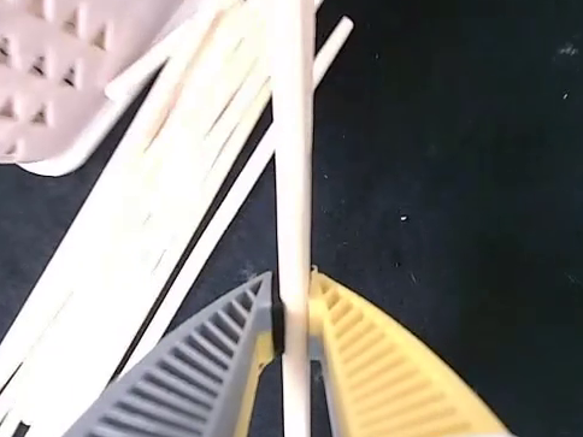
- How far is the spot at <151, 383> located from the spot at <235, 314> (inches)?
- 1.0 in
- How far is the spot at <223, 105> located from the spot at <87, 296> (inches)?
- 3.4 in
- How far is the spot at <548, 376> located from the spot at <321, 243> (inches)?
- 3.5 in
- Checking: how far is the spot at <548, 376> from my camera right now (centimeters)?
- 18.6 cm
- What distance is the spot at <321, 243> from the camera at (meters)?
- 0.197 m
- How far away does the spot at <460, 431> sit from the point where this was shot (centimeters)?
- 8.2 cm
